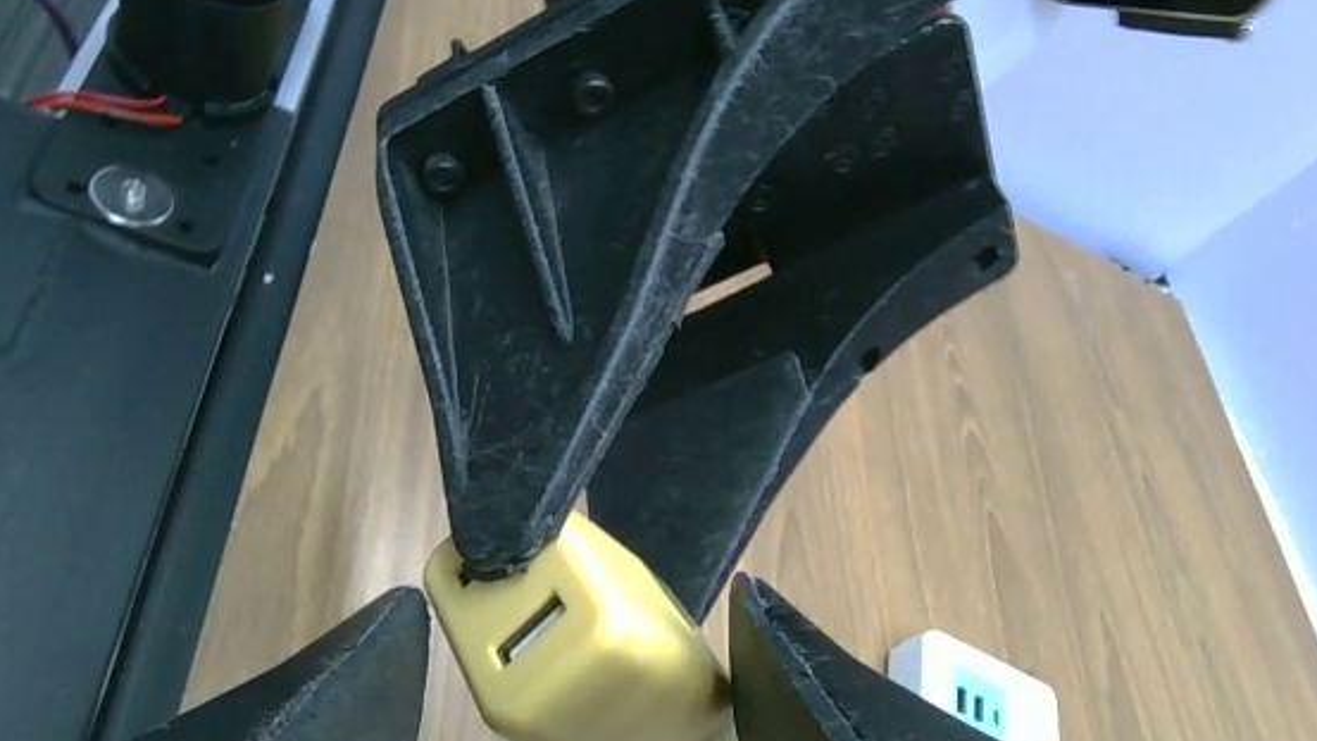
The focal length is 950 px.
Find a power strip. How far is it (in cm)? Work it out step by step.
Location: (989, 694)
Edge pixels: (897, 649), (1059, 729)
Size in the image = √((1059 - 897)² + (729 - 649)²) = 181 px
Physical size ≈ 8.3 cm
Distance = focal length · physical size / size in the image = 950 · 8.3 / 181 = 43.6 cm
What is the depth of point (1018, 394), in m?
0.618
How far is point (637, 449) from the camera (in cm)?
19.9
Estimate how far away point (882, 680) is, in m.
0.098
